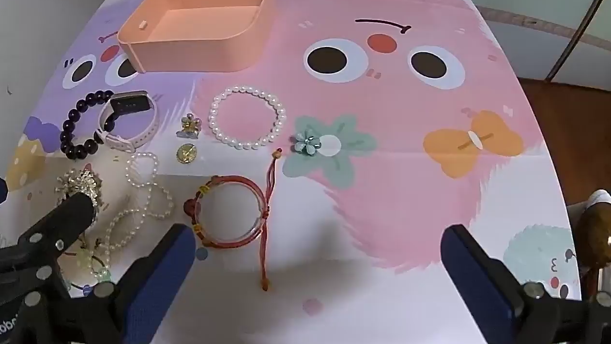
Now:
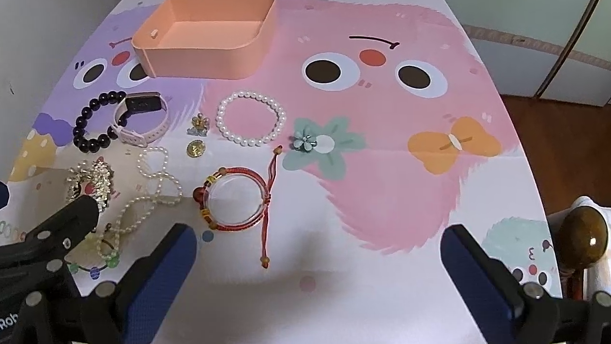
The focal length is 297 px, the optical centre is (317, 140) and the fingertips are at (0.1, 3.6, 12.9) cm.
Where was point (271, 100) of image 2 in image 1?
[269, 95]
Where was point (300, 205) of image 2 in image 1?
[304, 216]
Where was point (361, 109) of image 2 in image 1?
[371, 104]
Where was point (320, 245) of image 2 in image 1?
[325, 261]
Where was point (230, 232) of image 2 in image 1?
[226, 249]
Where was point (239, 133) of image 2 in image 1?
[234, 135]
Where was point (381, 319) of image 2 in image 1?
[392, 342]
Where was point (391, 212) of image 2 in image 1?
[405, 224]
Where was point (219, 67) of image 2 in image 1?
[213, 58]
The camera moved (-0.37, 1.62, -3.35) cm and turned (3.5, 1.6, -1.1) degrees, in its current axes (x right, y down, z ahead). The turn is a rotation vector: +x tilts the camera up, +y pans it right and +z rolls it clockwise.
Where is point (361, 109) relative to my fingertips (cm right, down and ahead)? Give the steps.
Same point in image 1: (371, 104)
Lens distortion: small
Without the rotation = (371, 104) rotated by (-3.5, -1.6, 1.1) degrees = (363, 123)
Shift in y = 123 - 109 = 14 px
Pixels from centre = 123 - 140 = -17 px
Depth = (focal length × move down - pixels from centre × move ahead) / shift = (297 × 1.62 - (-17) × (-3.35)) / 14 = (481.14 - 56.95) / 14 = 424.19 / 14 = 30.3 cm
Right of the camera = (x - centre x) × depth / focal length = (361 - 317) × 30.3 / 297 = 4.5 cm
Down from the camera = (y - centre y) × depth / focal length = (109 - 140) × 30.3 / 297 = -3.2 cm
From the fingertips = (right, down, depth) - fingertips = (4.5, -3.2, 30.3) - (0.1, 3.6, 12.9) = (4.4, -6.8, 17.4) cm
Between the fingers? no
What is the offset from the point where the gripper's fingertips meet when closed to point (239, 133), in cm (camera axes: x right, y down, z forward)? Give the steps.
Same point in image 1: (234, 135)
Lens distortion: small
Without the rotation = (234, 135) rotated by (-3.5, -1.6, 1.1) degrees = (225, 151)
Shift in y = 151 - 133 = 18 px
Pixels from centre = 151 - 140 = 11 px
Depth = (focal length × move down - pixels from centre × move ahead) / shift = (297 × 1.62 - 11 × (-3.35)) / 18 = (481.14 - (-36.85)) / 18 = 517.99 / 18 = 28.8 cm
Right of the camera ≈ -7.8 cm
Down from the camera ≈ -0.7 cm
From the fingertips = (right, down, depth) - fingertips = (-7.8, -0.7, 28.8) - (0.1, 3.6, 12.9) = (-7.9, -4.3, 15.9) cm
Between the fingers? no
